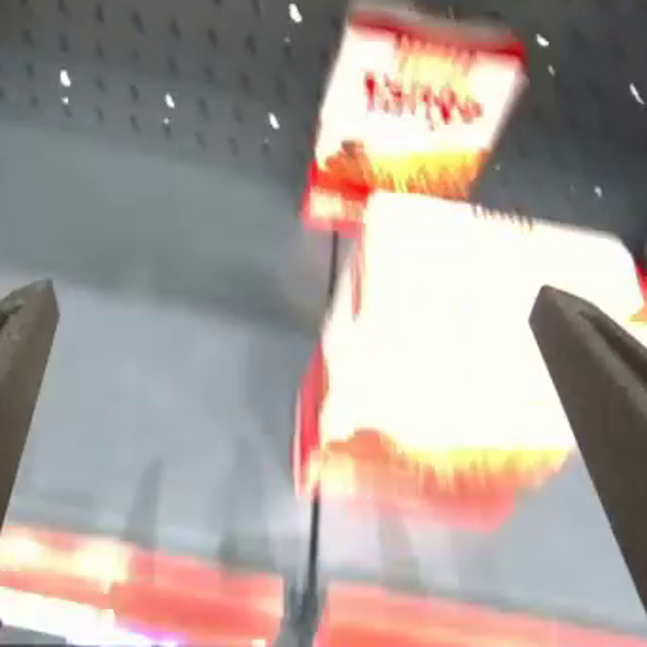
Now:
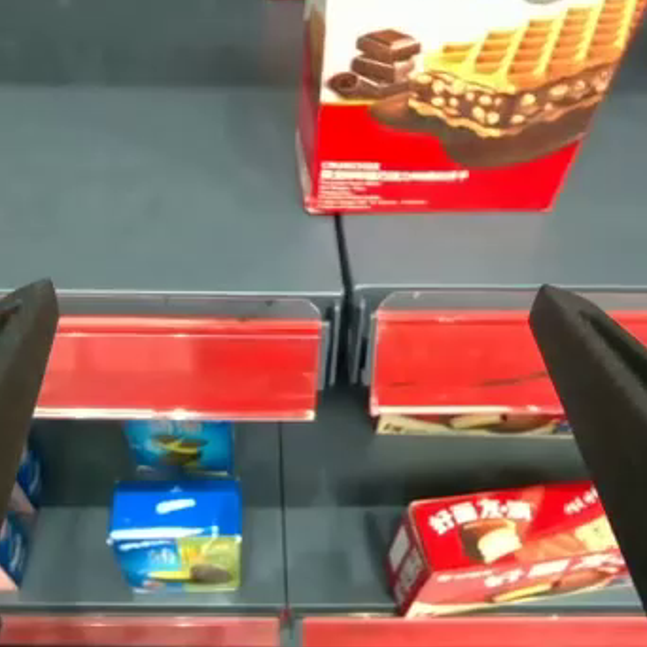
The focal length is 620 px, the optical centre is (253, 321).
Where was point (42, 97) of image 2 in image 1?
[98, 302]
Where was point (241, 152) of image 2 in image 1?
[254, 396]
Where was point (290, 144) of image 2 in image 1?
[292, 403]
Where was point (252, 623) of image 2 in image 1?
out of view
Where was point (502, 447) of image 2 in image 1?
hidden
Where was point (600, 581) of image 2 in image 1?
out of view
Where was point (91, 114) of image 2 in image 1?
[136, 329]
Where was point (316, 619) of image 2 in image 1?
out of view
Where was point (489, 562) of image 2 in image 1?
out of view
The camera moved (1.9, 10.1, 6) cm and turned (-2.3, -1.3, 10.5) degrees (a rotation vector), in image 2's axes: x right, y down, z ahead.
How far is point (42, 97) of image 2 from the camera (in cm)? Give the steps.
In image 1: (98, 302)
Lens distortion: small
Without the rotation = (98, 302) rotated by (2.3, 1.3, -10.5) degrees = (109, 305)
Shift in y = 305 - 97 = 208 px
Pixels from centre = 305 - 321 = -16 px
Depth = (focal length * move down - pixels from centre * move ahead) / shift = (620 * 10.1 - (-16) * 6) / 208 = (6262 - (-96)) / 208 = 6358 / 208 = 30.6 cm
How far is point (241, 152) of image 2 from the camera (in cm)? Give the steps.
In image 1: (254, 396)
Lens distortion: small
Without the rotation = (254, 396) rotated by (2.3, 1.3, -10.5) degrees = (279, 368)
Shift in y = 368 - 152 = 216 px
Pixels from centre = 368 - 321 = 47 px
Depth = (focal length * move down - pixels from centre * move ahead) / shift = (620 * 10.1 - 47 * 6) / 216 = (6262 - 282) / 216 = 5980 / 216 = 27.7 cm
